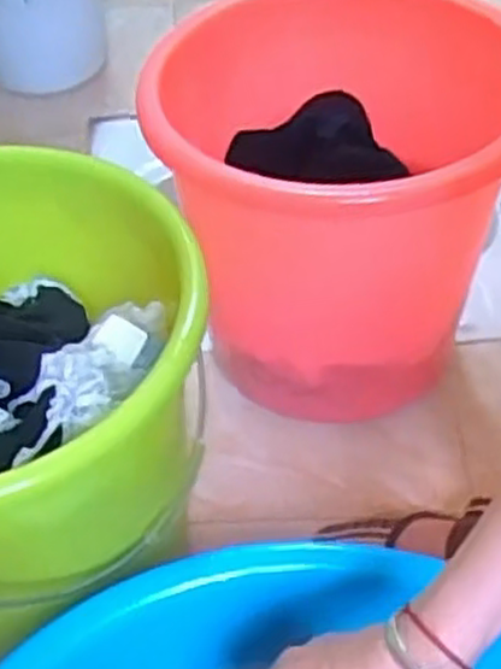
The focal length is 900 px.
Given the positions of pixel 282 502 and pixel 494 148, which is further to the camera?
pixel 282 502

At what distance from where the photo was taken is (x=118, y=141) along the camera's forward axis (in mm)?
1231

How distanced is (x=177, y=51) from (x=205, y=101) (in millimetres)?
66

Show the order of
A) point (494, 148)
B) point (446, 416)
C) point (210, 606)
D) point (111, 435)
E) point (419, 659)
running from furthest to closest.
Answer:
point (446, 416)
point (494, 148)
point (210, 606)
point (111, 435)
point (419, 659)

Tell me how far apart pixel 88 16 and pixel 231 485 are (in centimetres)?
72.5

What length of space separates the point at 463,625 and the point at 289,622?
21.1 cm

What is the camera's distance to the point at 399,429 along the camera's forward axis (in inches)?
34.36

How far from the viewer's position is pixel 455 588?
410 millimetres

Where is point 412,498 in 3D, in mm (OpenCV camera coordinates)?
(148, 150, 809)

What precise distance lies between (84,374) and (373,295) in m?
0.26

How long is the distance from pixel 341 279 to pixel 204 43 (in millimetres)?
268

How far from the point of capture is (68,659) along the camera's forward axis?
22.12 inches

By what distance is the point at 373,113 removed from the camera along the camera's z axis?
3.012ft

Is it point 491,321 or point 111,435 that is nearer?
point 111,435

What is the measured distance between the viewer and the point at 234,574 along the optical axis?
579 millimetres

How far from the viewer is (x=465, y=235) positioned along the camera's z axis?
0.68 meters

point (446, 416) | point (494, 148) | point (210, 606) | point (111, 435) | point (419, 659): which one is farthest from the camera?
point (446, 416)

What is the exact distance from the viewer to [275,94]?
2.882 ft

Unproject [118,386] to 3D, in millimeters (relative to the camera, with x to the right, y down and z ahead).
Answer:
(-90, 36, 611)

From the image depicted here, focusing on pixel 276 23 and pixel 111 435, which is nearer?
pixel 111 435

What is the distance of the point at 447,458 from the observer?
0.83 meters

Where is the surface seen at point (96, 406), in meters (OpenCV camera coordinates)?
(-0.093, 0.044, 0.544)

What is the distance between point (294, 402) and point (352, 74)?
12.25 inches
